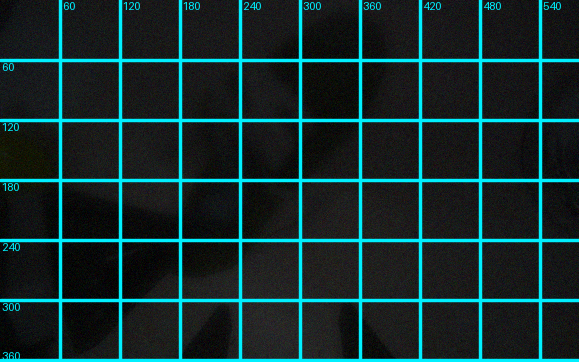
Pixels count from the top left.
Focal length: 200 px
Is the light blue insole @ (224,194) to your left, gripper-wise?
Yes.
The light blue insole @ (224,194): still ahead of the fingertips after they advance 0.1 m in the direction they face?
No.
